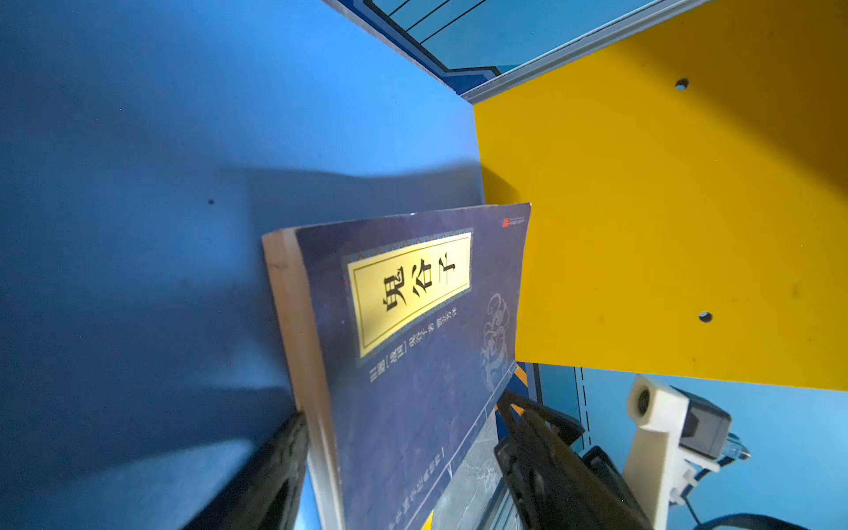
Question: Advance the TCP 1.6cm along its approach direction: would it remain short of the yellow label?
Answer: Yes

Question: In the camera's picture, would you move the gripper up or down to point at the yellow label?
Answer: Up

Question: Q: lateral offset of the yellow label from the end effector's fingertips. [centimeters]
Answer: 0.2cm left

